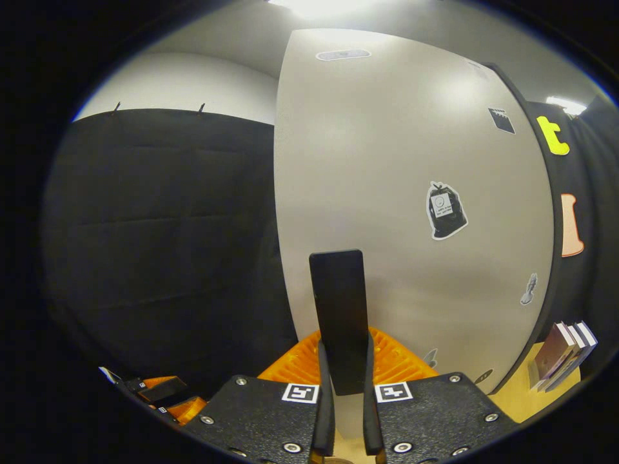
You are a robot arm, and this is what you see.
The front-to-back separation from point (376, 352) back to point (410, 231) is 68 millimetres.
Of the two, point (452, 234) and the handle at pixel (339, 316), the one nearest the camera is the handle at pixel (339, 316).
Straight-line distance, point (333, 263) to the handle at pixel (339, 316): 38 millimetres.
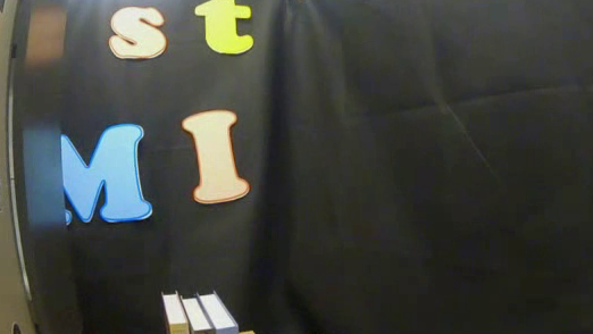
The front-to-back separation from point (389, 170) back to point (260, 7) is 290 millimetres.
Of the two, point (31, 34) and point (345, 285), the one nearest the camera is point (31, 34).
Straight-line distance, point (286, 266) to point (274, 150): 386 millimetres.
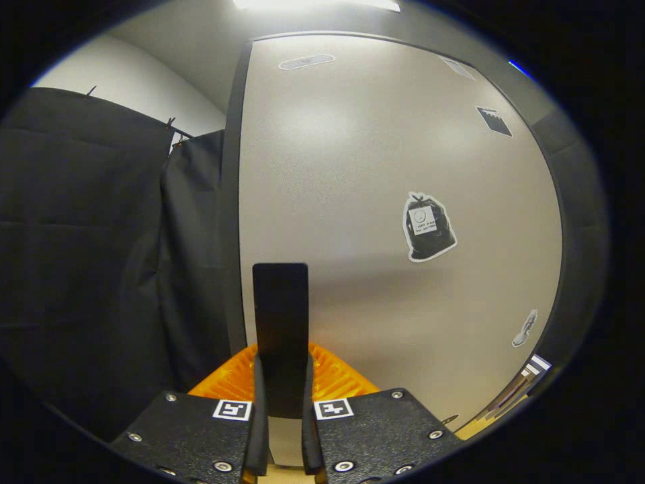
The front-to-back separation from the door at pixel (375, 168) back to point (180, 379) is 414 millimetres.
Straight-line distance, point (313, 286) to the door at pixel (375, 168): 104 millimetres.
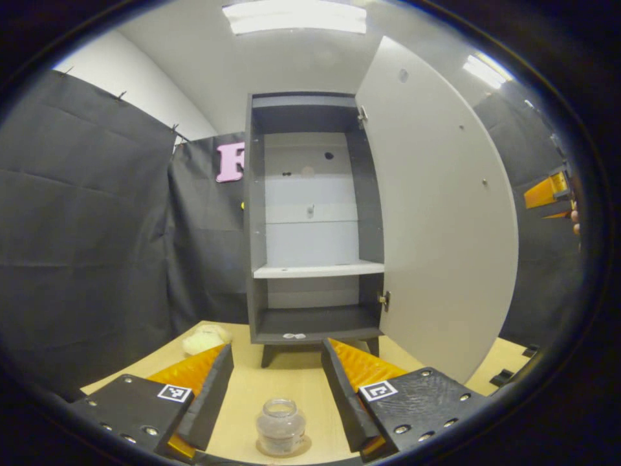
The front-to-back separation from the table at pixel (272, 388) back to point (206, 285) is 615 millimetres.
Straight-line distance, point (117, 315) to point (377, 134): 1338 millimetres.
